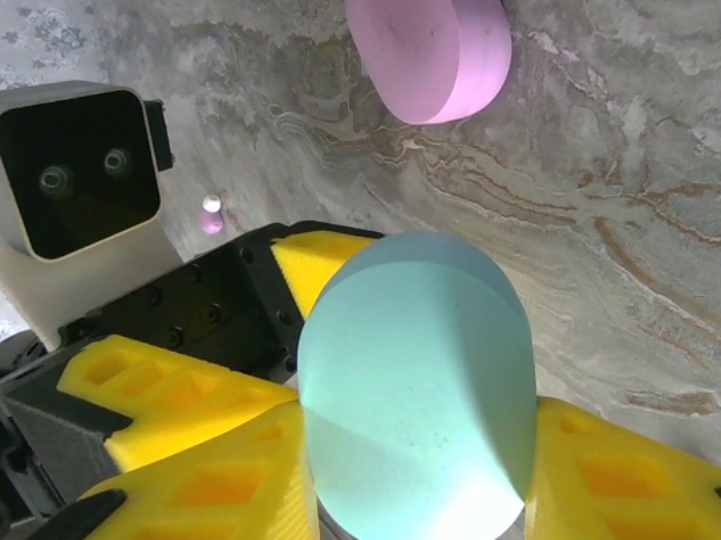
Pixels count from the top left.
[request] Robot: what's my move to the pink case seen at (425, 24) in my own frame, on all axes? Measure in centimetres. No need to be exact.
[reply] 0 to the right / 6 up / 7 forward
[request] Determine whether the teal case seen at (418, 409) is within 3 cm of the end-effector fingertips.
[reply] yes
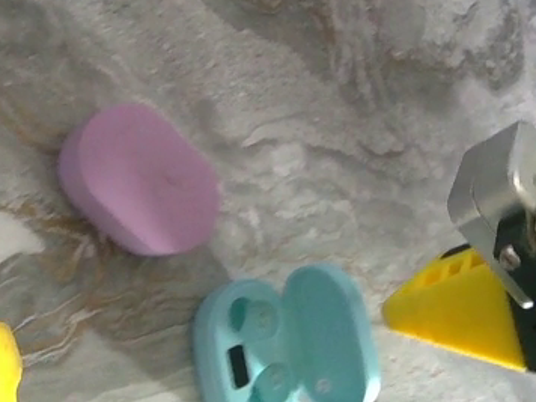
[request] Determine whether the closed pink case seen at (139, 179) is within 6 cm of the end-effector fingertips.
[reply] no
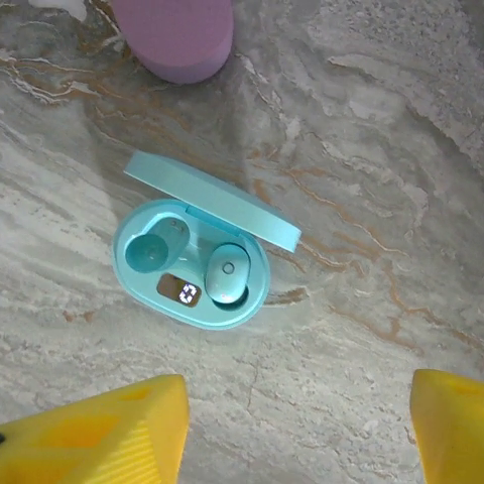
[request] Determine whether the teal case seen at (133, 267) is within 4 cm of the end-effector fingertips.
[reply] no
